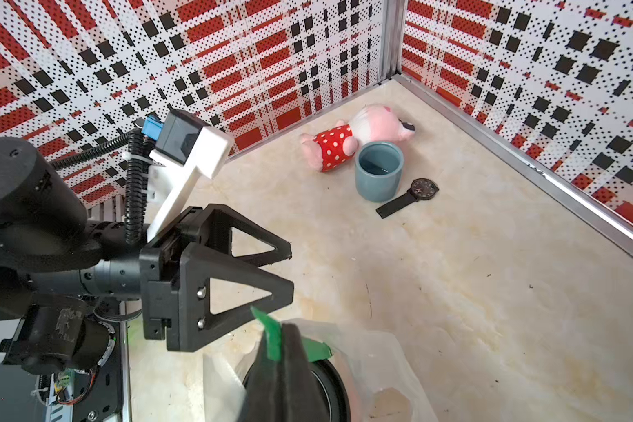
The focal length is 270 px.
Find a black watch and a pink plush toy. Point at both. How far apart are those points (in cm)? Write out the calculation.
Black watch: at (423, 189), depth: about 48.1 cm
Pink plush toy: at (328, 148), depth: about 50.5 cm
Offset in the image plane: about 17.7 cm
Depth offset = 50.5 - 48.1 = 2.4 cm
Total distance = sqrt(offset in the image plane^2 + depth offset^2) = sqrt(17.7^2 + 2.4^2) = 17.9 cm
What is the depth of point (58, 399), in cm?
41.0
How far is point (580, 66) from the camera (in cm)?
38.4
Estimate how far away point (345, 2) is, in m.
0.570
